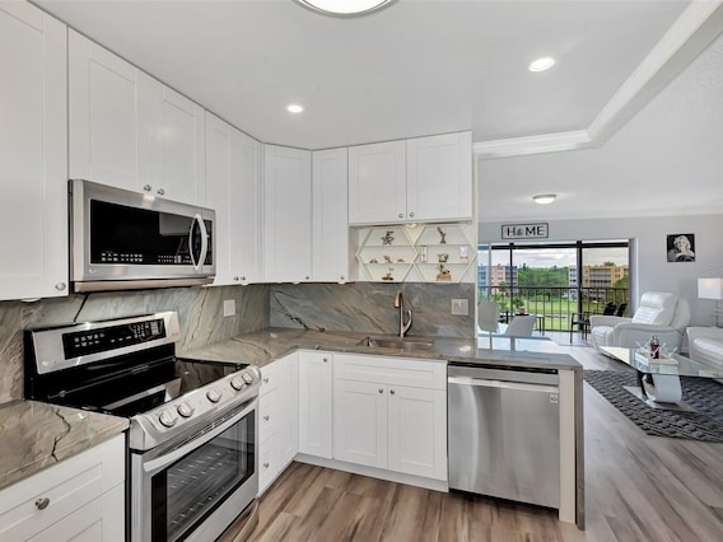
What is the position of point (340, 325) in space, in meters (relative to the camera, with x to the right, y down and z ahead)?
(-0.19, 0.48, 3.19)

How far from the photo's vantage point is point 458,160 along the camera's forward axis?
2596 mm

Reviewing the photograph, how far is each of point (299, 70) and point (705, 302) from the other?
4632 millimetres

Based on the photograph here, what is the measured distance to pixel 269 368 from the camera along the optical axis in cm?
225

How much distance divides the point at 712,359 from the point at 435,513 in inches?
141

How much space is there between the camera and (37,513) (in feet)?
3.18

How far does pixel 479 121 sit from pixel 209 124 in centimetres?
175

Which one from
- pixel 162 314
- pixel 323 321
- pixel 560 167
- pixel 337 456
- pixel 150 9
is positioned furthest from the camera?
pixel 560 167

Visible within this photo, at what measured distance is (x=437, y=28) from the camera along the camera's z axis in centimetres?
150

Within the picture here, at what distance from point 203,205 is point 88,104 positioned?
0.74m

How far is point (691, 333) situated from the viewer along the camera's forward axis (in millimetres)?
4399

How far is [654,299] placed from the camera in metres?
5.82

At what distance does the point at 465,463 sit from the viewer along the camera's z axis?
2267 millimetres

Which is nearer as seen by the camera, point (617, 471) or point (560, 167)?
point (617, 471)

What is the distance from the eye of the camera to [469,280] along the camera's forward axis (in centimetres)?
291

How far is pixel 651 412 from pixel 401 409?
2964 mm

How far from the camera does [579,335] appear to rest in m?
7.82

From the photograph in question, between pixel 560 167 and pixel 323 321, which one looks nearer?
pixel 323 321

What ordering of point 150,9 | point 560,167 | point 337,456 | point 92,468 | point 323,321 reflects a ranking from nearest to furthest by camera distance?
point 92,468 < point 150,9 < point 337,456 < point 323,321 < point 560,167

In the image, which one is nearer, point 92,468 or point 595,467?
point 92,468

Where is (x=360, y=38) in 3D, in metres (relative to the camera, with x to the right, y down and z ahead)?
(-0.01, -1.00, 1.55)

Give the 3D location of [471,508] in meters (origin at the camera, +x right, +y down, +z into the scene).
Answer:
(0.67, 1.44, 2.22)

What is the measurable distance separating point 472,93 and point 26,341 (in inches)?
98.0
